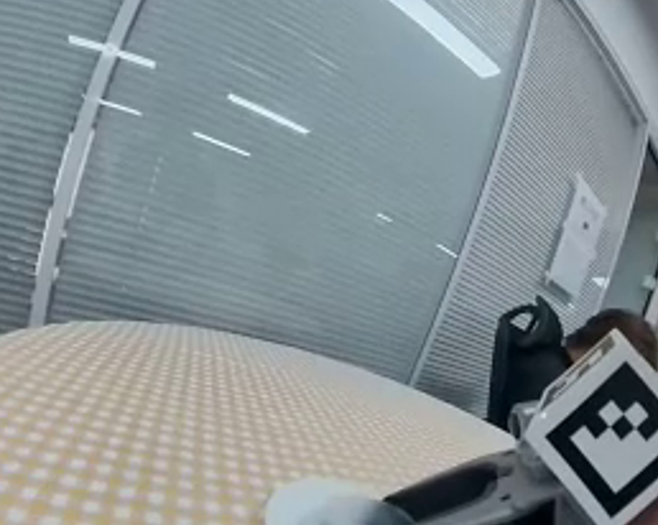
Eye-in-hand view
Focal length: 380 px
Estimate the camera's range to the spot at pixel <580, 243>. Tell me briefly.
Roughly 160.4 cm from the viewpoint.
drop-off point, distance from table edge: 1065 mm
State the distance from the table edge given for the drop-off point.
The drop-off point is given as 1065 mm from the table edge.
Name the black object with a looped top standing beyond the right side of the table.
It is a chair.
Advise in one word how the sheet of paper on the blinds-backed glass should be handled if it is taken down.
Gently
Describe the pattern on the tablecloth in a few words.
Yellow and white checks
